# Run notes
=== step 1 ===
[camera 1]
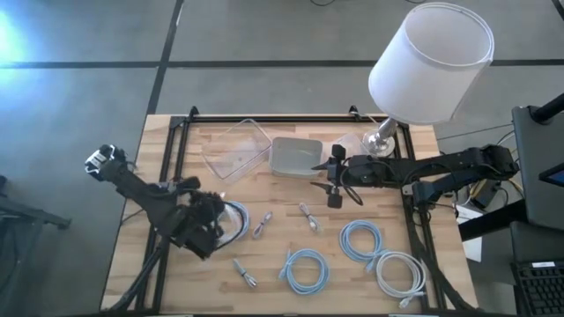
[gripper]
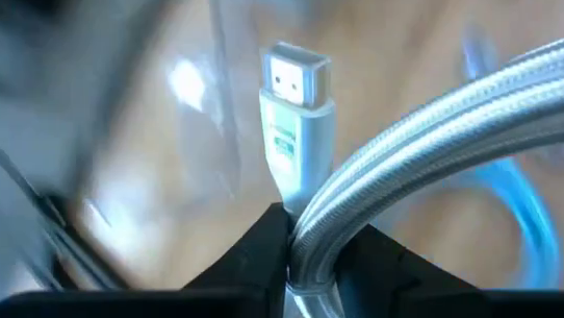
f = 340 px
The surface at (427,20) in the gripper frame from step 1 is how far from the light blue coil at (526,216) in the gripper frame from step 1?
8.5 inches
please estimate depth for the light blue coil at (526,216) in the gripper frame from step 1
10.7 inches
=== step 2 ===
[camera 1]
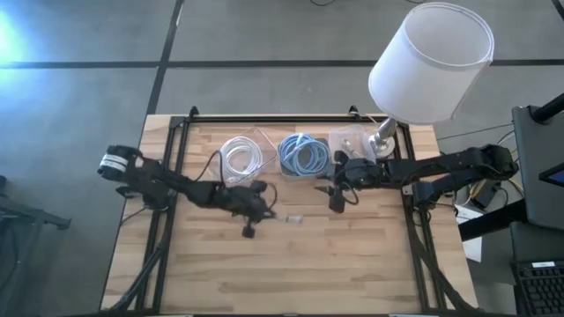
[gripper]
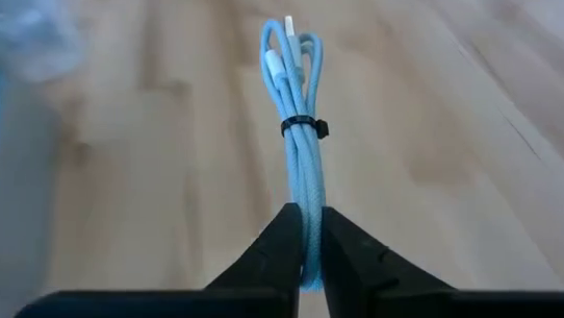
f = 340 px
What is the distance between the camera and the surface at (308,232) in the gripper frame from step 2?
3.9 inches
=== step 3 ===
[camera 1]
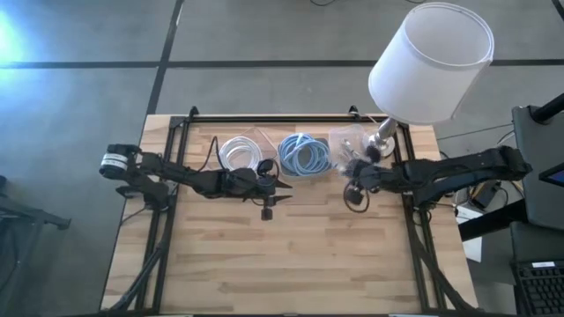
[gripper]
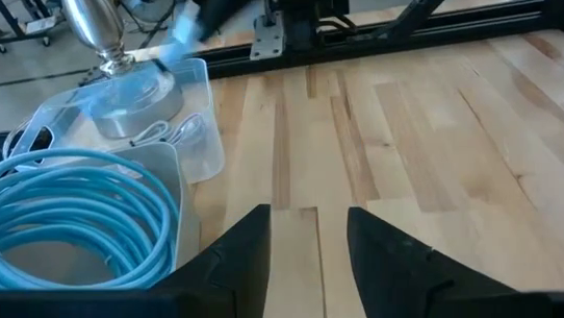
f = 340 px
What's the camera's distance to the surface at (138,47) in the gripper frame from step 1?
18.6 inches
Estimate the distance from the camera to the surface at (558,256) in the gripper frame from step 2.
6.5 inches
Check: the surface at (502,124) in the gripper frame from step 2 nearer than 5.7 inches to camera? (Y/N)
N
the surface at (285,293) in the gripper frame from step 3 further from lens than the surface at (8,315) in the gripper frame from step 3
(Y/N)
Y
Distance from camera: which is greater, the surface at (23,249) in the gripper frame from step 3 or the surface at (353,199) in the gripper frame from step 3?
the surface at (353,199) in the gripper frame from step 3
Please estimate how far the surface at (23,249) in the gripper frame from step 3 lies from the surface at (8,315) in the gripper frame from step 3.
10.3 inches
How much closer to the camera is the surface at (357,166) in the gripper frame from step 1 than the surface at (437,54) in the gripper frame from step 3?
15.4 inches
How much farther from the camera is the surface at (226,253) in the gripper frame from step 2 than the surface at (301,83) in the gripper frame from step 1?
4.0 inches
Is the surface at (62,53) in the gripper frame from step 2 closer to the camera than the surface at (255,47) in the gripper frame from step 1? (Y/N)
Y
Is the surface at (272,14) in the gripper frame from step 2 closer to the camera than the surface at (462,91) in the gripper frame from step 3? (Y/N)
Y
